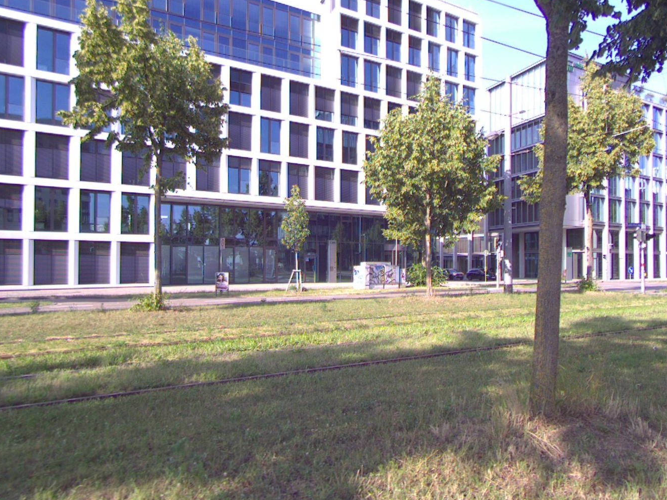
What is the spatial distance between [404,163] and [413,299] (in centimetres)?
444

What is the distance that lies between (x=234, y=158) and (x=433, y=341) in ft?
110

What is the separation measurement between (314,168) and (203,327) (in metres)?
35.0

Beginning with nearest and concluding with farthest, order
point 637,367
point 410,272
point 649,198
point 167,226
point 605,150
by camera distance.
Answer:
point 637,367 < point 605,150 < point 410,272 < point 167,226 < point 649,198

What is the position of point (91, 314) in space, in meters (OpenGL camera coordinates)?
(-5.78, -1.47, -11.47)

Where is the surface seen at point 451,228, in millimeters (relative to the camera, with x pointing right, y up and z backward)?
(4493, 803, -19338)

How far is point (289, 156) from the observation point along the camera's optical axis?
137 ft

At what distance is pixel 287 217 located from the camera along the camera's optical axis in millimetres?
27560

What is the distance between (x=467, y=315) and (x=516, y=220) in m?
63.7

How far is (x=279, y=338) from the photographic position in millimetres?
8598

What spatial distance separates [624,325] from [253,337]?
25.4 feet

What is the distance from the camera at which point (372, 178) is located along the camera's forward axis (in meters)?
19.2

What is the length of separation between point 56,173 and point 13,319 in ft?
83.7

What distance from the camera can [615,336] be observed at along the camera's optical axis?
947 cm

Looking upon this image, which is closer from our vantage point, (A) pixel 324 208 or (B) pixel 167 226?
(B) pixel 167 226

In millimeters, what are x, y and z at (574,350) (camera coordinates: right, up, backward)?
(3835, -1538, -8156)

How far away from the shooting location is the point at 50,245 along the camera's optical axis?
32.0 m

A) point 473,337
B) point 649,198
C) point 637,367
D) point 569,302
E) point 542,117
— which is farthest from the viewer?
point 649,198

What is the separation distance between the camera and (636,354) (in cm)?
742

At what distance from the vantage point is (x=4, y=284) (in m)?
30.2

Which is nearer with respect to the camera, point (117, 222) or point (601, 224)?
point (117, 222)

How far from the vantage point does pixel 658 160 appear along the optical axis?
253 feet

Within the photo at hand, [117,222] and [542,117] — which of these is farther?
[117,222]
